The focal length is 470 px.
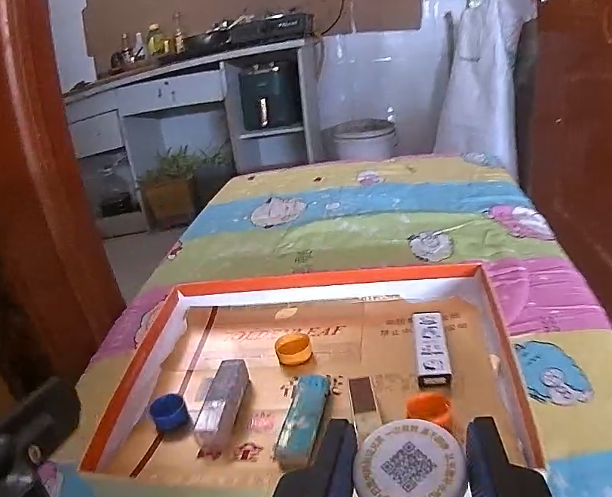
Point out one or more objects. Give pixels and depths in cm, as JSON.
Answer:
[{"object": "light-blue lighter", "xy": [303, 414], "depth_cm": 29.5}, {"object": "white round cap", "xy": [410, 479], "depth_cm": 9.9}]

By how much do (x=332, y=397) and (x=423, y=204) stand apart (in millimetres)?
364

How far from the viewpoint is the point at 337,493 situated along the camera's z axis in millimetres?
89

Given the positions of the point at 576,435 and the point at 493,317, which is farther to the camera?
the point at 493,317

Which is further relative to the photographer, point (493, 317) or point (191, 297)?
point (191, 297)

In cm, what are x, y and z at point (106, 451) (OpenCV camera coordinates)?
(-15.4, 13.8, 29.5)

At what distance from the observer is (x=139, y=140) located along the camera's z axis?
206.2 cm

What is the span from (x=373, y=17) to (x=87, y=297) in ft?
6.755

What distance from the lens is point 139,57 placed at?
214.4 centimetres

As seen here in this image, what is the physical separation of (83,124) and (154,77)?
0.427 meters

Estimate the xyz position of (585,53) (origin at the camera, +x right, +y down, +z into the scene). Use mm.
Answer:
(570, -454, 811)

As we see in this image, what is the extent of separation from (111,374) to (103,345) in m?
0.058

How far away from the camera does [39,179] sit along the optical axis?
15.66 inches

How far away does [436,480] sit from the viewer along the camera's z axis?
0.097 metres

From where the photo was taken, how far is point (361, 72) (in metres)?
2.183

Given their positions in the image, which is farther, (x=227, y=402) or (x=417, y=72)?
(x=417, y=72)

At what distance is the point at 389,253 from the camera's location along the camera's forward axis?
51.0 centimetres

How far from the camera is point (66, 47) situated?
228.3 cm
